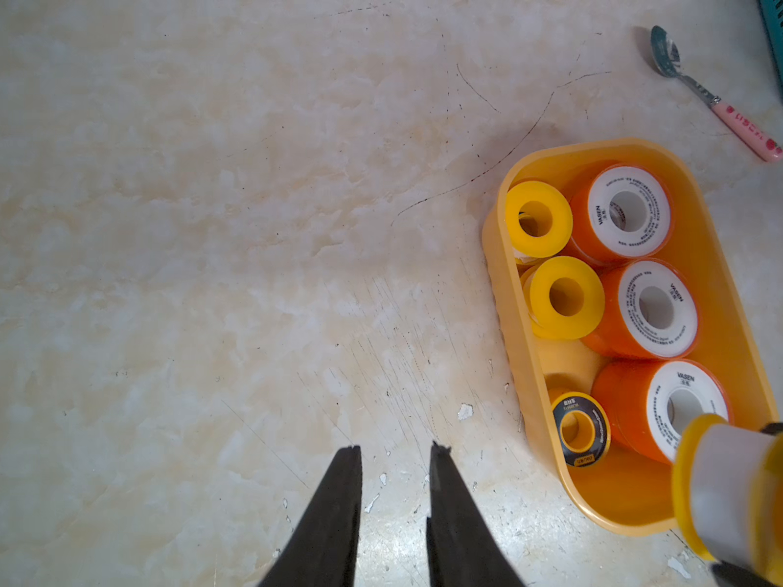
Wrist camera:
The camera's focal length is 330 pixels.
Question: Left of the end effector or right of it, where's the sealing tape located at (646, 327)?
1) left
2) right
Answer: 2

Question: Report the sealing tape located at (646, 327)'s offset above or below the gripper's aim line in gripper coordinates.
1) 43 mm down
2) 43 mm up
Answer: 1

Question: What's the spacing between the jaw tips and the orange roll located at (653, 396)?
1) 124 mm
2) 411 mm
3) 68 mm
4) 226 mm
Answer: 4

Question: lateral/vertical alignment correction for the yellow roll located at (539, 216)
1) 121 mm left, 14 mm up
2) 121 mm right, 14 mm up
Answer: 2

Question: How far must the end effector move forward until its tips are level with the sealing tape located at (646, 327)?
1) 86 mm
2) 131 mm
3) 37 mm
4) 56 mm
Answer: 2

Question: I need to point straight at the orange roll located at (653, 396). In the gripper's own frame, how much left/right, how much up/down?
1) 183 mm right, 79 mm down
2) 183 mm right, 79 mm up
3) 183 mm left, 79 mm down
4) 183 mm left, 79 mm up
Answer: 1

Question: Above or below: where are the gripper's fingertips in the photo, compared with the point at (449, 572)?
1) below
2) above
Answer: 2

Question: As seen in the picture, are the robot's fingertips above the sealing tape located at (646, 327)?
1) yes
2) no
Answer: 2

